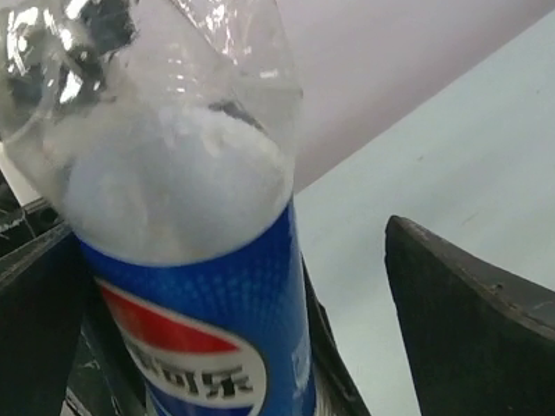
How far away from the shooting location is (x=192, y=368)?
120 mm

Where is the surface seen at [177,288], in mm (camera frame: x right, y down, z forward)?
(-19, 15, 105)

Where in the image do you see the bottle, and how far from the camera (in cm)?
[202,372], 12.1 cm

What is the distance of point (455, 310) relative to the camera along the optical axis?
0.346ft

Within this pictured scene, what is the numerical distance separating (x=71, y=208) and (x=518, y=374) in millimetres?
79

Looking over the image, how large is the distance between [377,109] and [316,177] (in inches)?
5.95

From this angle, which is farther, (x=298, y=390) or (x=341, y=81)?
(x=341, y=81)

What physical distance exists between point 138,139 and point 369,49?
795 mm

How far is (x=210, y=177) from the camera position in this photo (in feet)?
0.305

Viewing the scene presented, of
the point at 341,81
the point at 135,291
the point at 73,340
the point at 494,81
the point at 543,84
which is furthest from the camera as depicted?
the point at 341,81

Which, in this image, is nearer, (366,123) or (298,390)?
(298,390)

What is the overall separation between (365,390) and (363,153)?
380 mm

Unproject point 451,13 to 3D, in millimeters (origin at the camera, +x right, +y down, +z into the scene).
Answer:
(269, -302, 837)

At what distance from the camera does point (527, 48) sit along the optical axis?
787 millimetres

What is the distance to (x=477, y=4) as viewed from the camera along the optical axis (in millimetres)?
842

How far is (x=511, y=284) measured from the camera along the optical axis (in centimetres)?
9.9

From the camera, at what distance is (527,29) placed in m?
0.816

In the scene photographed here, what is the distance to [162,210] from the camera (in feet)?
0.315
